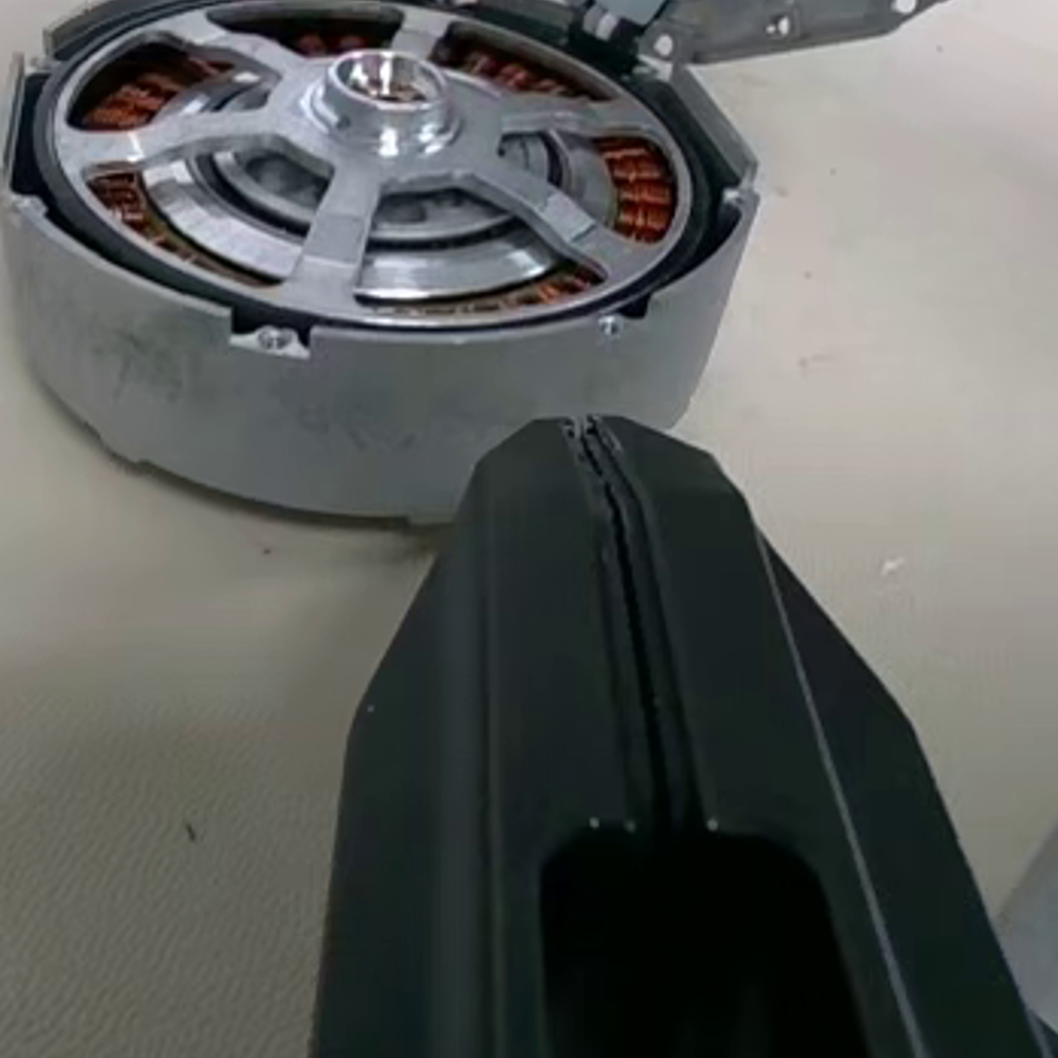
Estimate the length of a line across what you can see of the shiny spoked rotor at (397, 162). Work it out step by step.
True span ≈ 8.0 cm
Opposite edges: (40, 153), (687, 170)
Span in pixels = √((687 - 40)² + (170 - 153)²) = 647 px
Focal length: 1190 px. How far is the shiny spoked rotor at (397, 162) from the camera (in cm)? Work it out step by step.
Distance from the camera = focal length · true span / span in pixels = 1190 · 8.0 / 647 = 14.7 cm
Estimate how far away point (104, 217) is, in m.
0.132
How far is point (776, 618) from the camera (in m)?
0.066
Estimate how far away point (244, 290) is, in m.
0.124
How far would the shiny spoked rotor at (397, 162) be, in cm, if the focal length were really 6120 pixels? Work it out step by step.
Distance from the camera = focal length · true span / span in pixels = 6120 · 8.0 / 647 = 75.7 cm
